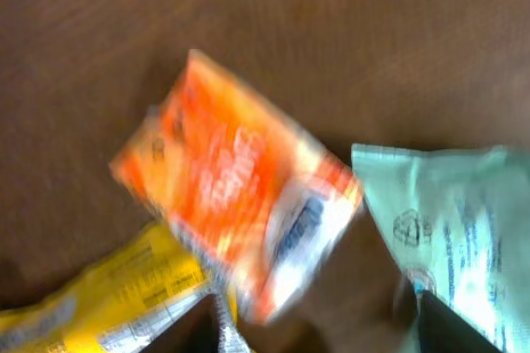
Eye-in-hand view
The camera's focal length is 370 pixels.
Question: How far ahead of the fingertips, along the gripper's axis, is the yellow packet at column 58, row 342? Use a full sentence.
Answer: Along the gripper's pointing direction, the yellow packet at column 58, row 342 lies ahead of the fingertips by 2.4 centimetres.

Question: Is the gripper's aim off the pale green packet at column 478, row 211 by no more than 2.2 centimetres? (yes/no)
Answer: No

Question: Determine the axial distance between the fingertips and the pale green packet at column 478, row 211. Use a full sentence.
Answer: Measured along the approach axis, the fingertips are short of the pale green packet at column 478, row 211 by 2.2 centimetres.

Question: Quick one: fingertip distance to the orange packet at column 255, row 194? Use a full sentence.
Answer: The Euclidean distance from the gripper fingertips to the orange packet at column 255, row 194 is 4.4 centimetres.

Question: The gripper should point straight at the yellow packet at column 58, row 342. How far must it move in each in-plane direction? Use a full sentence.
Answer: In the plane normal to the approach direction, the tool must move to align with the yellow packet at column 58, row 342 by 9.6 centimetres to the left and 4.0 centimetres down.

